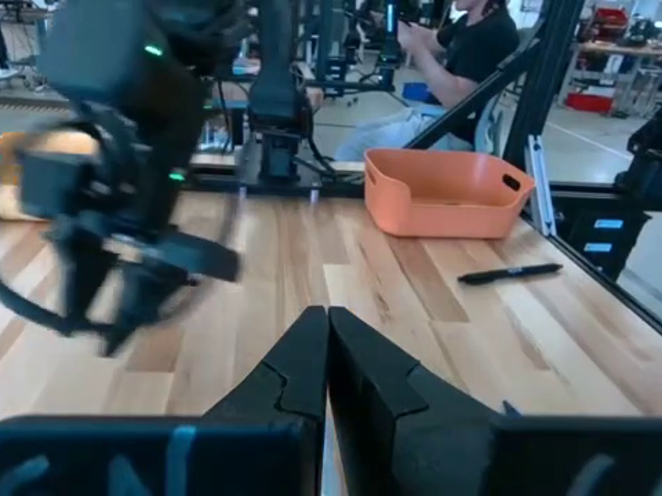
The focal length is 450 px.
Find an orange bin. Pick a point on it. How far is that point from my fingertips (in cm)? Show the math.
Where the fingertips would meet: at (333, 330), depth ≈ 11.0 cm
Orange bin: at (442, 193), depth ≈ 66.2 cm
Ahead = object depth - fingertip depth = 66.2 - 11.0 = 55.2 cm
Right of the fingertips ≈ 21.2 cm
Down from the fingertips ≈ -10.6 cm
Distance = √(ahead² + right² + down²) = √(55.2² + 21.2² + (-10.6)²) = 60.1 cm
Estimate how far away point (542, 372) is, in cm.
36.6
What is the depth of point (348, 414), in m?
0.08
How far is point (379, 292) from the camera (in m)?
0.46
